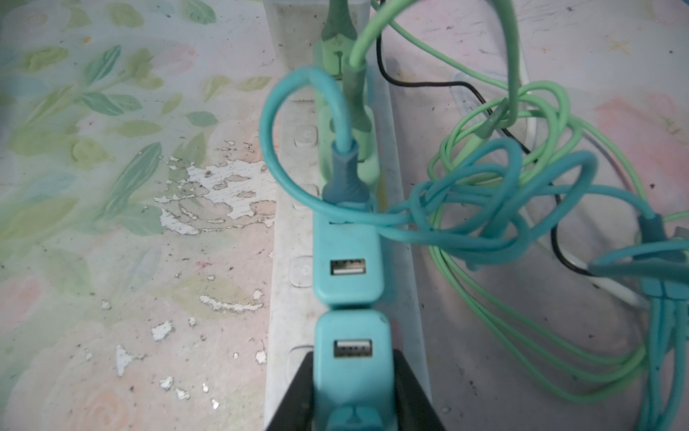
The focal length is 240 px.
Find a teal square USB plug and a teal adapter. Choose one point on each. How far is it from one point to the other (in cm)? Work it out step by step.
Teal square USB plug: at (352, 328), depth ≈ 7.8 cm
Teal adapter: at (348, 268), depth ≈ 8.4 cm
Difference in the image plane ≈ 1.7 cm
Depth difference = 8.4 - 7.8 = 0.6 cm
Total distance = sqrt(difference in the image plane^2 + depth difference^2) = sqrt(1.7^2 + 0.6^2) = 1.8 cm
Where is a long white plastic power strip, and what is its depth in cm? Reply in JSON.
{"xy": [287, 239], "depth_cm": 12.4}
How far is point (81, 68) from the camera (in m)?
0.22
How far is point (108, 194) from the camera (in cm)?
17.9
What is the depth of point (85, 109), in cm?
20.6
